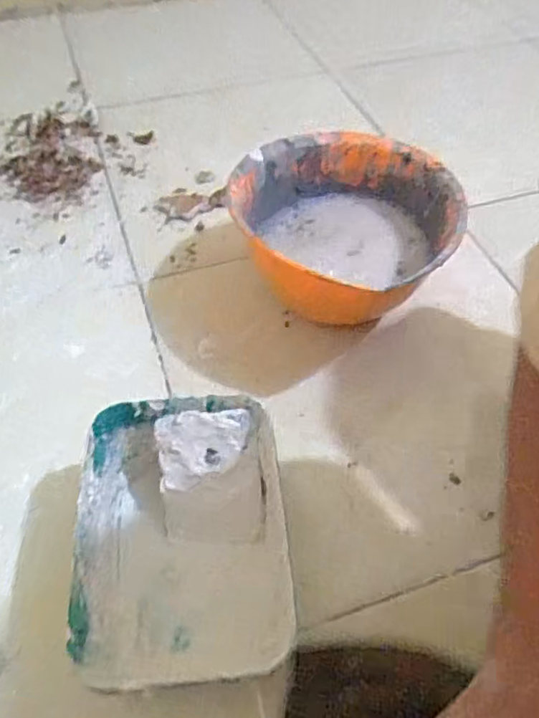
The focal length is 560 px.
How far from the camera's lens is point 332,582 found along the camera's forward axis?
17.22 inches

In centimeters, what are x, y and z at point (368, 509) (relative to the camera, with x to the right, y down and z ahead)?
(8.4, 12.8, 47.5)

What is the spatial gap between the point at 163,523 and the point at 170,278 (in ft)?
1.01

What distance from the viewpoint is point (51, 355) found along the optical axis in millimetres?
579

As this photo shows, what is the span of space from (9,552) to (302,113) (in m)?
0.81

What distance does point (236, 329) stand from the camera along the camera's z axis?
0.60 meters

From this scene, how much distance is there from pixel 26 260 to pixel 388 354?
1.433 ft

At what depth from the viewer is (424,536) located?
460 mm

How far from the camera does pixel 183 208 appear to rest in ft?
2.37

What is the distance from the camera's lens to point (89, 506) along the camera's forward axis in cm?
39.9

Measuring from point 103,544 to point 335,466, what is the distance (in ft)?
0.67

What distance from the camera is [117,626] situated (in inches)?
15.81

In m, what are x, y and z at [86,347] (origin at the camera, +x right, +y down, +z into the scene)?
(-0.191, -0.012, 0.585)

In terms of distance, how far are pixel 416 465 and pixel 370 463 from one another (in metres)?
0.04

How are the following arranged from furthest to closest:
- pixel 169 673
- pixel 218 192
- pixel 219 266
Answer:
pixel 218 192
pixel 219 266
pixel 169 673

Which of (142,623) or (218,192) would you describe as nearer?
(142,623)

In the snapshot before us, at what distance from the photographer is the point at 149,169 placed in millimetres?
786

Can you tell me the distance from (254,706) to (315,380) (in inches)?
11.11

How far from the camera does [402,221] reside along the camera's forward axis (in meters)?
0.60

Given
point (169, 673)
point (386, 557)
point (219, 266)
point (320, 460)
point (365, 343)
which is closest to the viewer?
point (169, 673)

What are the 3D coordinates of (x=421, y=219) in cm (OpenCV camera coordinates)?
(15.9, -14.6, 58.8)

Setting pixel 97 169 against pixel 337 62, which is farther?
pixel 337 62
